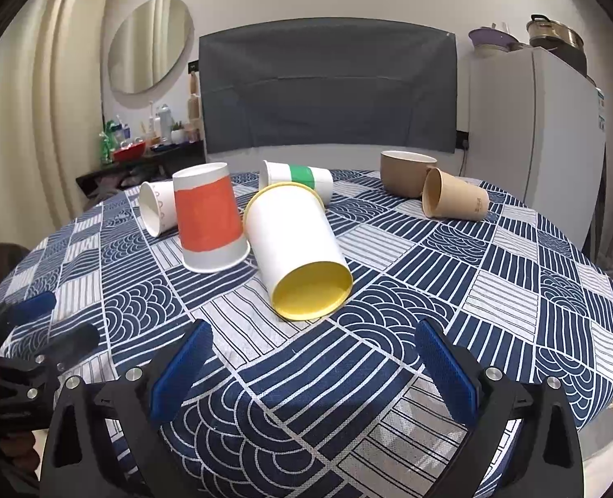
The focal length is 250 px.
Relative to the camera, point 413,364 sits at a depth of 130 mm.
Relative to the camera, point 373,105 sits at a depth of 916 mm.
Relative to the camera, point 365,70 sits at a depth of 842 mm.
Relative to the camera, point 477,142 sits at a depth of 847 mm.
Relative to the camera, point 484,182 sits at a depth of 490 mm.
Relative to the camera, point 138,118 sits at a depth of 965 mm.
